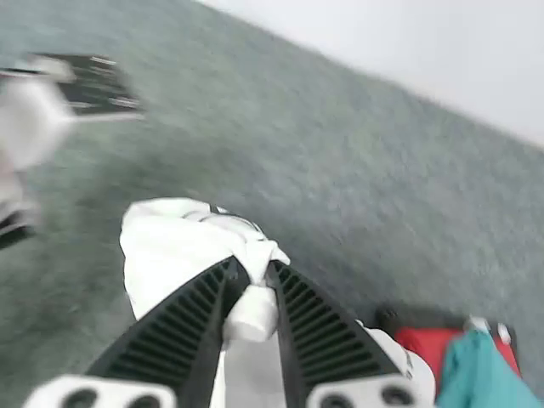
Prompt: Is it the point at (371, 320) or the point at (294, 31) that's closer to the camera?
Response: the point at (371, 320)

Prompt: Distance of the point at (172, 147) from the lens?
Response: about 36.5 cm

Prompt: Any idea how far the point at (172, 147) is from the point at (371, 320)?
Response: about 24.5 cm

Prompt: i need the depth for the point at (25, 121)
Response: about 17.2 cm

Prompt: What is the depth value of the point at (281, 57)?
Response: about 43.9 cm

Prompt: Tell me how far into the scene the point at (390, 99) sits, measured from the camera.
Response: about 45.7 cm

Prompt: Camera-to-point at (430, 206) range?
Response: about 41.2 cm

